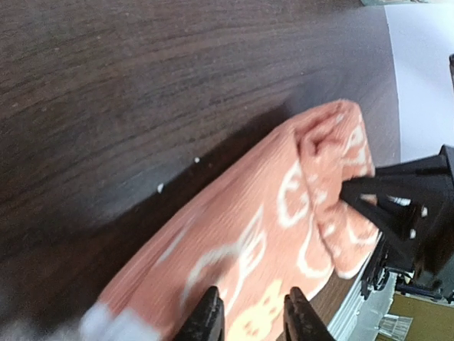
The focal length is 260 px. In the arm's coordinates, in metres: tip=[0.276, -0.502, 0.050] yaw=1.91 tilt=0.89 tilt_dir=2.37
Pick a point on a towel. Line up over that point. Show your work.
Towel: pixel (270, 229)
Going straight down, the gripper lands at: (226, 283)
Gap right in the picture ≈ 0.036 m
Gap up in the picture ≈ 0.016 m
Picture right, in the arm's axes = (cos(yaw), sin(yaw)) = (cos(1.91), sin(1.91)) = (-0.333, 0.943)
Picture up, in the arm's axes = (-sin(yaw), cos(yaw)) = (-0.943, -0.333)
Move = gap right · picture right + gap up · picture up = 0.036 · (-0.333, 0.943) + 0.016 · (-0.943, -0.333) = (-0.027, 0.029) m
Goal = tip + move = (0.276, -0.502) + (-0.027, 0.029) = (0.249, -0.473) m
Distance to move = √((-0.027)² + 0.029²) = 0.040 m
Lined up before the move (within 0.02 m)? 0.040 ≥ 0.02, so no
